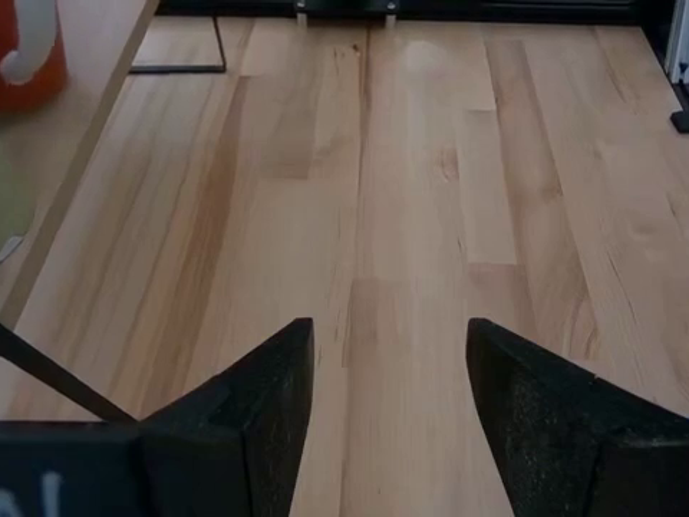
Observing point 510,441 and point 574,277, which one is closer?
point 510,441

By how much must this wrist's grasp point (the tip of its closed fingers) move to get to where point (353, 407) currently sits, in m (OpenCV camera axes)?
(-0.007, 0.080, 0.204)

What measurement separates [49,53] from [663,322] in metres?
0.432

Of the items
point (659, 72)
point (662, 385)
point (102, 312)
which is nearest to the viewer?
point (662, 385)

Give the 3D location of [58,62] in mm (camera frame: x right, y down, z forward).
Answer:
(-157, -107, 258)

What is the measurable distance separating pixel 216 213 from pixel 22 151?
17.1cm

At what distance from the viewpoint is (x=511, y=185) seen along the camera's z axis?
1.376 ft

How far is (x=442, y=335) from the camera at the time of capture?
0.341 metres

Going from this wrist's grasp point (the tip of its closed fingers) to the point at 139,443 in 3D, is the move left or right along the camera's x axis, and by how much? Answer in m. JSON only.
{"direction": "left", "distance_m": 0.028}

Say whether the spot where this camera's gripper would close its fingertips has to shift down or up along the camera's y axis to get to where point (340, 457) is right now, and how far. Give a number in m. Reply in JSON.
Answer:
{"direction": "down", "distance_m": 0.107}

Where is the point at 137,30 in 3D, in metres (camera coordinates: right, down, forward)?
(-0.140, -0.153, 0.316)

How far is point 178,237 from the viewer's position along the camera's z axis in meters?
0.394

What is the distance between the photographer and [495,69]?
0.514 metres

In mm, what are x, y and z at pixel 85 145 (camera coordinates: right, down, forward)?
(-142, -62, 257)

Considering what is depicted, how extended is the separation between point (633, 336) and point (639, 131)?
234mm

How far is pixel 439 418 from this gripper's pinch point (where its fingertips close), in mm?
223

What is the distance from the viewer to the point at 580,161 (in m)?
0.433

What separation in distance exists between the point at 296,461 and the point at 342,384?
0.240 meters

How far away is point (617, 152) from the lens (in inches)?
17.30

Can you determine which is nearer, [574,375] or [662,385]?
[574,375]

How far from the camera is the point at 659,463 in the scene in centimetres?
4.9

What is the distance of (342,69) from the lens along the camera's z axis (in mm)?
518

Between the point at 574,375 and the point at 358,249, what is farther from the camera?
the point at 358,249

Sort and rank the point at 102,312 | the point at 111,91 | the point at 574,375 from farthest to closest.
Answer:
the point at 102,312 > the point at 111,91 > the point at 574,375

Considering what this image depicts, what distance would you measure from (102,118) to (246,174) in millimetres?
167

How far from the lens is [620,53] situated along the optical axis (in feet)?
1.729

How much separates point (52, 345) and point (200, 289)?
0.111 metres
